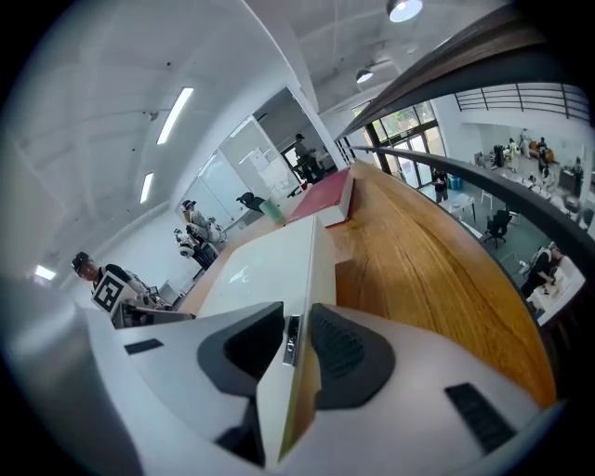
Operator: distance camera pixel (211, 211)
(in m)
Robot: 3.654 m
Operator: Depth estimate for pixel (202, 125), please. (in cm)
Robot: 236.7 cm
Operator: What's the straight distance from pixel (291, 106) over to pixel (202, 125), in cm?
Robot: 308.8 cm
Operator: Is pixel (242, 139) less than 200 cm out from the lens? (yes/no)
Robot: no
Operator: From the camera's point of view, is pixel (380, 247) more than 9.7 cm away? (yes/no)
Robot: yes
